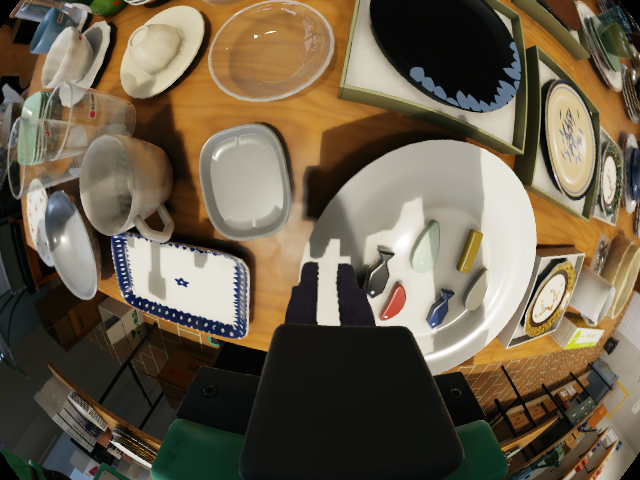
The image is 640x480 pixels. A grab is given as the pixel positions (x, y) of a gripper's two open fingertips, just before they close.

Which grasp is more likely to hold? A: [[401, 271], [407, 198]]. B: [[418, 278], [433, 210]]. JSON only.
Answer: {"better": "B", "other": "slips"}

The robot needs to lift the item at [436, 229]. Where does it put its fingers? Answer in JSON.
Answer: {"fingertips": [[400, 245], [444, 245]]}

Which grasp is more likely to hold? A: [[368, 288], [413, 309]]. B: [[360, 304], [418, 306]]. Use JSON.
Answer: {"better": "B", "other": "blocked"}

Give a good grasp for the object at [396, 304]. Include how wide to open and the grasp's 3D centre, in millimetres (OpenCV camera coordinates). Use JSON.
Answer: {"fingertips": [[381, 322], [404, 273]], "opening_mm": 64, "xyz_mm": [76, 63, 231]}

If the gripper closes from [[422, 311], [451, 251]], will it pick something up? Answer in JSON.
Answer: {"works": false, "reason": "slips"}

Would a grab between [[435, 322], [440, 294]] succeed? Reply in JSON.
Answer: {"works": false, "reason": "finger_hits_object"}

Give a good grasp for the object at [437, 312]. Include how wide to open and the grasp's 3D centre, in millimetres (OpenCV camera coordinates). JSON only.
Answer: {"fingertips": [[422, 306], [452, 307]], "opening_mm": 43, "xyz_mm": [135, 77, 234]}

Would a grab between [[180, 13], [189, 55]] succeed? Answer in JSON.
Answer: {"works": false, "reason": "misses"}

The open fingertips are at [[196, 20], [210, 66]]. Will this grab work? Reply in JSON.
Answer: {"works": false, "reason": "misses"}

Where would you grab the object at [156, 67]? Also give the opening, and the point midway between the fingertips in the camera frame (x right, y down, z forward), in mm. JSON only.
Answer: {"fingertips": [[162, 72], [171, 21]], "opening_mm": 68, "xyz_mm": [-156, -198, 138]}

